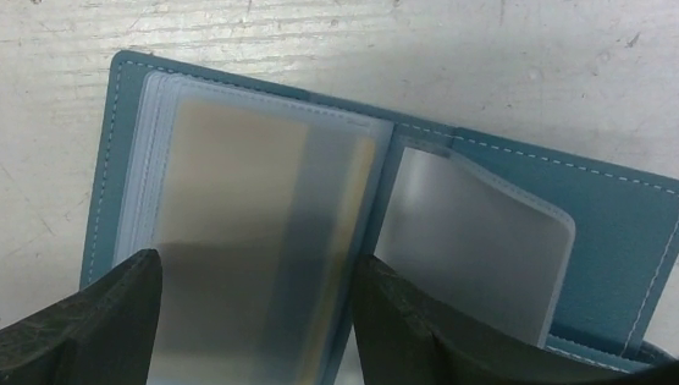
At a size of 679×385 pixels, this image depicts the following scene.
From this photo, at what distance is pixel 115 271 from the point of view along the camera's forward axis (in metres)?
0.118

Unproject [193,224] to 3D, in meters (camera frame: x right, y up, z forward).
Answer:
(-0.044, -0.009, 0.154)

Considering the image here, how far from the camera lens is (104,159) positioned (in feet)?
0.512

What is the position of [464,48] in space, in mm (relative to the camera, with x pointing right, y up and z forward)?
(34, 40, 153)

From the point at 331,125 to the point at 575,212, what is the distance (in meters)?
0.073

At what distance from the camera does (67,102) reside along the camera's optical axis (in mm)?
153

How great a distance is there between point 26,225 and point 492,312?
145 mm

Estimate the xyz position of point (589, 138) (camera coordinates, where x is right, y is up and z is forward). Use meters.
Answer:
(0.069, 0.015, 0.159)

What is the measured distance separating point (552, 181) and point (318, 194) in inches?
2.56

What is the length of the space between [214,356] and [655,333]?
0.133m

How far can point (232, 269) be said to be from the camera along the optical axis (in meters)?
0.155

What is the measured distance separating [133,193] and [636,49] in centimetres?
14.7

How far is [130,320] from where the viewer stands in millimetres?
108

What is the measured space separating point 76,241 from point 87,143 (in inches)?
1.29

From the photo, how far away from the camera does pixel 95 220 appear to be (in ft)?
0.525

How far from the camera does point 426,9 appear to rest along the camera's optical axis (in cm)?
15.1

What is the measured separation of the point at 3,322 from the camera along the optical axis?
0.168 metres

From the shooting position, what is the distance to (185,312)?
159 millimetres
